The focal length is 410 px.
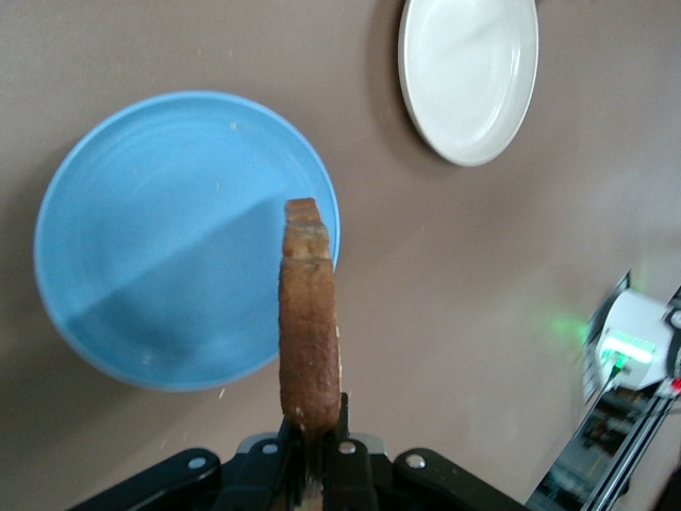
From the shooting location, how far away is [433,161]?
1.385ft

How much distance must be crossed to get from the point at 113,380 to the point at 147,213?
0.118m

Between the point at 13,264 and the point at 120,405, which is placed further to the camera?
the point at 120,405

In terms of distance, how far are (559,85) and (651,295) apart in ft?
2.409

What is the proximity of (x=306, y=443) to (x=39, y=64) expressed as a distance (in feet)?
0.794

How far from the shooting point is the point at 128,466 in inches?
11.77

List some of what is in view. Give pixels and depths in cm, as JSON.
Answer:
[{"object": "blue plate", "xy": [161, 234], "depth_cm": 26.7}, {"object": "slice", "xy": [310, 319], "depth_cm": 12.0}]

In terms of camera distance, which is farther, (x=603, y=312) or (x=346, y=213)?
(x=603, y=312)

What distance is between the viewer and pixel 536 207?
56.5 centimetres

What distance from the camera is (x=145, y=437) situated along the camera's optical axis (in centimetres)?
30.2

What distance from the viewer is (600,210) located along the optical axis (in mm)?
699

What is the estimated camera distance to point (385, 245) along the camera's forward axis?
40.7cm

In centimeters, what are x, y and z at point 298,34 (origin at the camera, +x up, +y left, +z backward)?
(16.7, 3.4, -30.4)

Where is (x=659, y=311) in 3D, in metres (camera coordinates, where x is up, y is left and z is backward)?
(-0.098, -0.600, -0.777)

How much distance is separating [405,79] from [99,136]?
23.5 centimetres

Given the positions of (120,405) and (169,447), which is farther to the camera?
(169,447)

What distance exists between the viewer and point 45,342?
9.85 inches

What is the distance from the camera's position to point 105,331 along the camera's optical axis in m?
0.255
